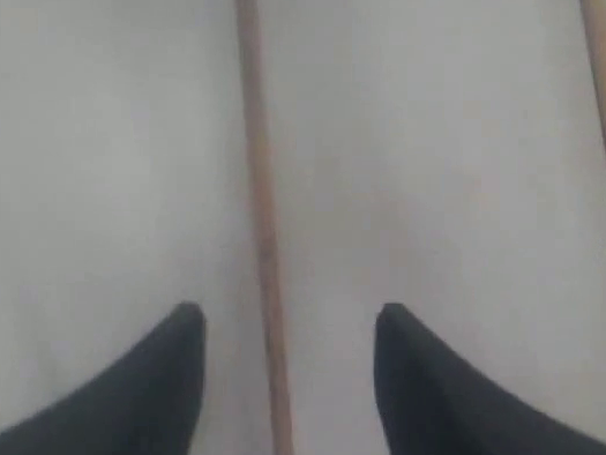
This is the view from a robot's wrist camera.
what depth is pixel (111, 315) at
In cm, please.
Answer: ~18.2 centimetres.
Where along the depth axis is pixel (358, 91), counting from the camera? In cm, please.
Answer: ~18.1 centimetres.
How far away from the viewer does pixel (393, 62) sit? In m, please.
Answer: ~0.181 metres.
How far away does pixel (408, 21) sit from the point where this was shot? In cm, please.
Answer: ~18.0 centimetres.
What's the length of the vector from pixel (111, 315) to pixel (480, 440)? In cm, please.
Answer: ~13.9 centimetres.
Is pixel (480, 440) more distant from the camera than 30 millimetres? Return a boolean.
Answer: True
